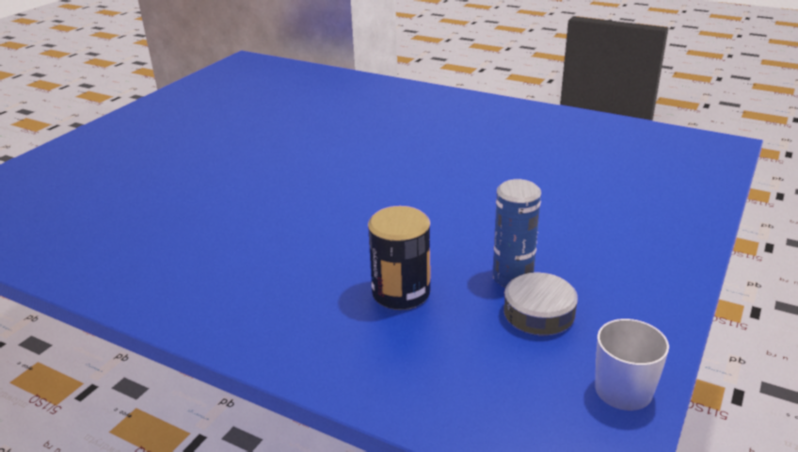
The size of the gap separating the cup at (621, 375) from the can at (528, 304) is 70 millimetres.
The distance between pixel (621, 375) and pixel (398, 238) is 283 millimetres.
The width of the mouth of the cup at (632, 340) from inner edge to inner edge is 66 millimetres.
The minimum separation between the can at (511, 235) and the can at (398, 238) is 84 millimetres.
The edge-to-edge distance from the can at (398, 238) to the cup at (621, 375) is 223 millimetres.
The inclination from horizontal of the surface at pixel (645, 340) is 87 deg.
